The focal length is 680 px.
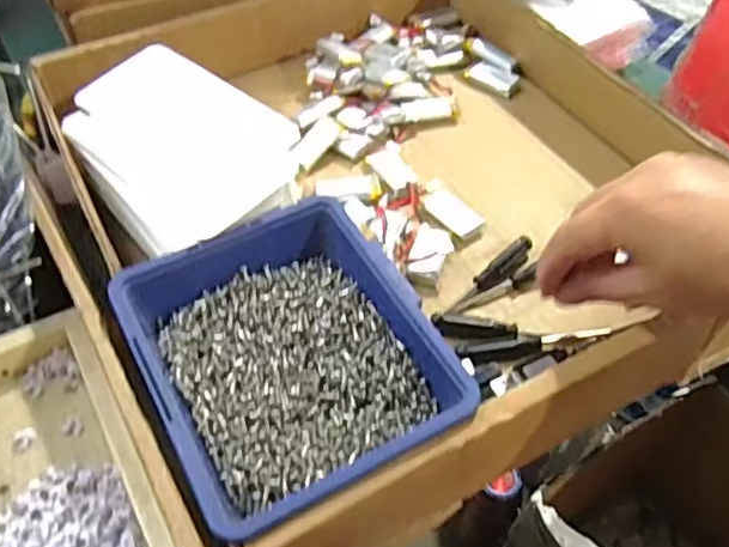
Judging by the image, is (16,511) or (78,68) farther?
(78,68)

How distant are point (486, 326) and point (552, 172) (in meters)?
0.141

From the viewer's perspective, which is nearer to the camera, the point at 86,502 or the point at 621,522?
the point at 86,502

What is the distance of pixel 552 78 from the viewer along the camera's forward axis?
0.496 metres

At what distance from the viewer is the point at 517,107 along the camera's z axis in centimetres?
51.0

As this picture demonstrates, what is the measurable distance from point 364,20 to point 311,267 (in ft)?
0.938

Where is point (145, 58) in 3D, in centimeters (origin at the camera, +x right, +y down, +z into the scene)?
(-14.5, -14.3, 45.0)

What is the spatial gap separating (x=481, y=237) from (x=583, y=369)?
0.140 m

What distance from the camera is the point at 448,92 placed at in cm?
50.8

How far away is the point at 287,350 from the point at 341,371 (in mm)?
31

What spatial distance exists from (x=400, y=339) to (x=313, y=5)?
324 mm

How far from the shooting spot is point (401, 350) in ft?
1.040

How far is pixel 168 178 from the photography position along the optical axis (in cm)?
38.1

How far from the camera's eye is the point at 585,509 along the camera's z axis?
962mm

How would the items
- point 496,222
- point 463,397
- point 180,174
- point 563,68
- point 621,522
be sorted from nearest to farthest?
point 463,397
point 180,174
point 496,222
point 563,68
point 621,522

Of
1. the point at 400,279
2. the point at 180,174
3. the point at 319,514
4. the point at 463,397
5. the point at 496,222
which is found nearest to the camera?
the point at 319,514

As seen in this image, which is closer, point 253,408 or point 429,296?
point 253,408

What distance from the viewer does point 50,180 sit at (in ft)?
1.404

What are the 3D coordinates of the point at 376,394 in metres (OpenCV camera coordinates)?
(0.005, 0.056, 0.312)

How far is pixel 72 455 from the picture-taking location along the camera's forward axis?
0.319 meters

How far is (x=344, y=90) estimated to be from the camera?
49.5 cm

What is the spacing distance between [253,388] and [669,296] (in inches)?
7.32

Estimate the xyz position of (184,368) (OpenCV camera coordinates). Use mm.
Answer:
(-83, 44, 312)
